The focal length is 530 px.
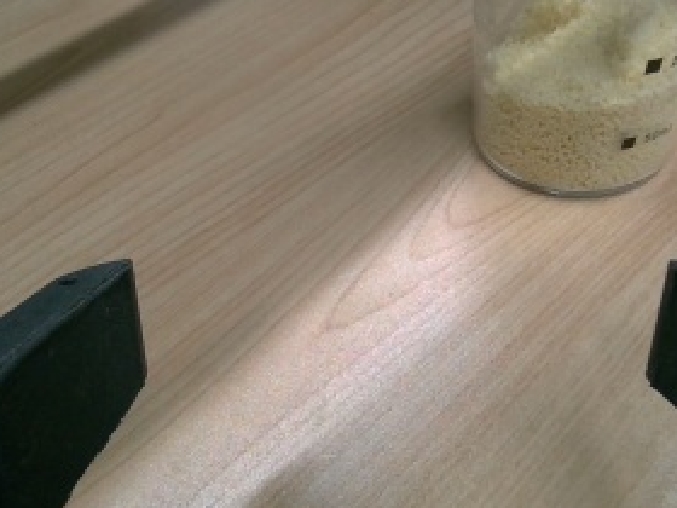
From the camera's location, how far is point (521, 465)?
0.106 meters

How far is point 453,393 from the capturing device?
4.66 inches

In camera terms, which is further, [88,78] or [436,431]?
[88,78]

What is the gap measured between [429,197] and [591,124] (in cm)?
4.8

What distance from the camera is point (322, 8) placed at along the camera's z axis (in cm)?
24.5

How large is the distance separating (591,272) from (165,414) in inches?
4.38

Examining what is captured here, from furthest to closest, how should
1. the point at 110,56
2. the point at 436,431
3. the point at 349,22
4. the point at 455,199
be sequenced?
the point at 110,56
the point at 349,22
the point at 455,199
the point at 436,431

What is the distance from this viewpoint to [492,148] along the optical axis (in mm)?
154

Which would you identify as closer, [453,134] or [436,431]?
[436,431]

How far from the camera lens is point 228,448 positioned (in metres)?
0.119

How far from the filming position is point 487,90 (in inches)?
5.66

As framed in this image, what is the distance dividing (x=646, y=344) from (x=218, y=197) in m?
0.129

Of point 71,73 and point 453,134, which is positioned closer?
point 453,134

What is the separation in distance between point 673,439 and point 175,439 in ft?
0.352

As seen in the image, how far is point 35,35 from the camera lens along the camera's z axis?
286mm

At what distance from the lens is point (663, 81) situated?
118 millimetres

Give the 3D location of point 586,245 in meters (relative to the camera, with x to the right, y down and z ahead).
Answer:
(0.065, -0.002, 0.137)

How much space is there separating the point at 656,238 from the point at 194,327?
124 mm

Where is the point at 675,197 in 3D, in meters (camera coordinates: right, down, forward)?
(0.092, -0.016, 0.142)

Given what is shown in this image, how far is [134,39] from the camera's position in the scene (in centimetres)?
26.0

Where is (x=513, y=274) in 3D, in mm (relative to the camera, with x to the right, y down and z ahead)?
(45, 5, 135)

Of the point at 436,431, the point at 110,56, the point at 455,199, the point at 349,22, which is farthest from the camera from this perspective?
the point at 110,56
